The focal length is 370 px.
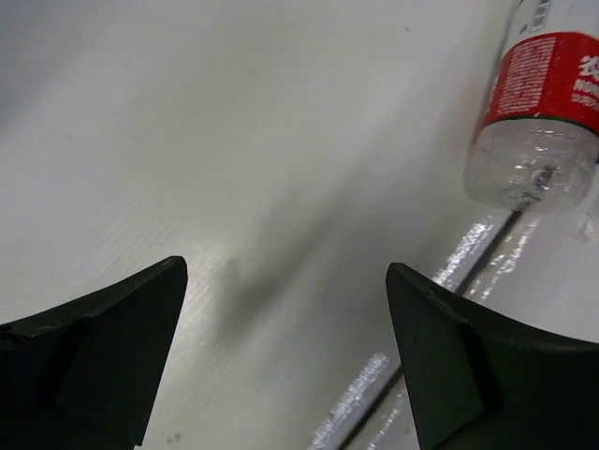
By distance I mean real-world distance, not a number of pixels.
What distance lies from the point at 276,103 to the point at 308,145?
36 mm

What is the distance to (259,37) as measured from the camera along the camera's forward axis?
248 millimetres

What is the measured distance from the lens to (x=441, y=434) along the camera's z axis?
9.2 centimetres

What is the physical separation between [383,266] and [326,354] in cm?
6.6

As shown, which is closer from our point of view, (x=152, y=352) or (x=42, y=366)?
(x=42, y=366)

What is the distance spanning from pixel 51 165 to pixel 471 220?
27.4cm

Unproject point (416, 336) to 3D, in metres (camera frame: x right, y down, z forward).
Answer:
(0.035, 0.033, 0.111)

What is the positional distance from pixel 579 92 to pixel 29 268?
0.331m

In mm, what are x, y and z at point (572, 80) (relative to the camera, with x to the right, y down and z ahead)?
(146, -79, 195)

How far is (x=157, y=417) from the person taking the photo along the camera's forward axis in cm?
22.0

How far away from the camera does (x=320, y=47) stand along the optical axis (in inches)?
9.86

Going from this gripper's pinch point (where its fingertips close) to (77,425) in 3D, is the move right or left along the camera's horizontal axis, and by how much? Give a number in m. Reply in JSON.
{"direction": "left", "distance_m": 0.043}

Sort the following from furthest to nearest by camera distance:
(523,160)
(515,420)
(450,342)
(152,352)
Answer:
(523,160) > (152,352) > (450,342) > (515,420)

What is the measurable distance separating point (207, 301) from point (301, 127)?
12.7cm

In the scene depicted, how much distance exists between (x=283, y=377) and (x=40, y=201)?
0.614 ft

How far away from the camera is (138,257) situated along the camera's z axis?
0.228 metres

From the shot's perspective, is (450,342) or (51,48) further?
(51,48)

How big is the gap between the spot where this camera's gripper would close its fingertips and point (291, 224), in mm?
89

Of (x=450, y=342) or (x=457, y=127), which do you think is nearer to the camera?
(x=450, y=342)

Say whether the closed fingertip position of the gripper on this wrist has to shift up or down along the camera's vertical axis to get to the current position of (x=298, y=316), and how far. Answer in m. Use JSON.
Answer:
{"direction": "down", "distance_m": 0.038}

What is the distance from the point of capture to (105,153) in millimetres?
234

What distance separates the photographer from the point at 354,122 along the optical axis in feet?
0.808

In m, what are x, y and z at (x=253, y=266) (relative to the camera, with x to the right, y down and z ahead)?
(-0.029, 0.024, 0.232)

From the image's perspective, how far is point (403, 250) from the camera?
0.239 m

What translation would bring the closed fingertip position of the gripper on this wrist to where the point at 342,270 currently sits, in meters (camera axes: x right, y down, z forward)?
(0.033, 0.010, 0.086)

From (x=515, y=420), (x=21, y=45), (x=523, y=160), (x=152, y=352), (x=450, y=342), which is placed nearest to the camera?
(x=515, y=420)

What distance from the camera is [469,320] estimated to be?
8.5 centimetres
